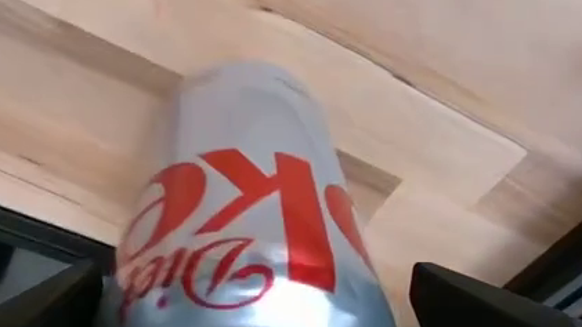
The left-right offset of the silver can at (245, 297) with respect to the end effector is 7 millimeters left.
